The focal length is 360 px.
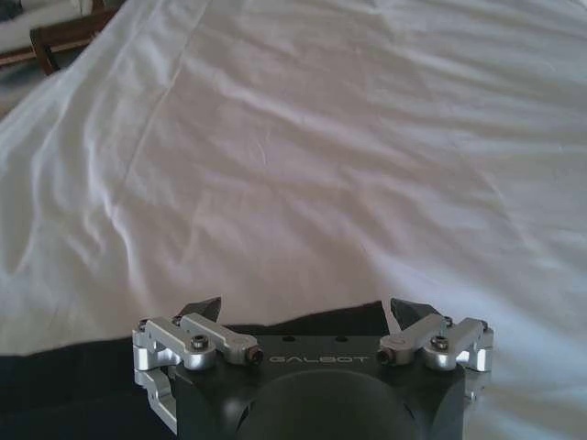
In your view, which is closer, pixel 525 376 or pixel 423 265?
pixel 525 376

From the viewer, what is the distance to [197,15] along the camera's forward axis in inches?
33.28

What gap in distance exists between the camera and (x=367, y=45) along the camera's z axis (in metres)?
0.569

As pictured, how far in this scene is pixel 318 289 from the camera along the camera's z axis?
0.969 feet

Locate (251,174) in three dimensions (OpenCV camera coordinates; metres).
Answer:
(-0.043, -0.056, 0.417)

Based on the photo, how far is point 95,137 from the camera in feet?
1.776

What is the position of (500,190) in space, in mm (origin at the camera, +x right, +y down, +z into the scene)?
(192, -30, 324)

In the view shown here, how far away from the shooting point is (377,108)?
449mm

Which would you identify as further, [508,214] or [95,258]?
[95,258]

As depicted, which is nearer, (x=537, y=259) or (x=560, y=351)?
(x=560, y=351)

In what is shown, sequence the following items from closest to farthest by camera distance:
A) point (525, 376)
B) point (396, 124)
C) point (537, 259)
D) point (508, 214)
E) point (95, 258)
point (525, 376), point (537, 259), point (508, 214), point (95, 258), point (396, 124)

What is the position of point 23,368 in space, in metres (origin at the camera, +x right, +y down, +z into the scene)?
(-0.199, 0.110, 0.267)

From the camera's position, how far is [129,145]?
49.5cm

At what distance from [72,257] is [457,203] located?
0.387 metres

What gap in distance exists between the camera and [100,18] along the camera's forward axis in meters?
1.371

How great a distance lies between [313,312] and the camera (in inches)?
11.11

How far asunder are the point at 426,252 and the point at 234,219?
7.35 inches

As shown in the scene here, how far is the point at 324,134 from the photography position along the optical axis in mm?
437

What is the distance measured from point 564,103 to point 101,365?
507mm

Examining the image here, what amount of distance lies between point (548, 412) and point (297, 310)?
0.171 meters

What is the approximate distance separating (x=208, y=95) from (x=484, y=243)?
44.6 cm

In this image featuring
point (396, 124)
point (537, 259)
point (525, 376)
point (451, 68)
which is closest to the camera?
point (525, 376)

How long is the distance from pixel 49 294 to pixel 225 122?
298 mm
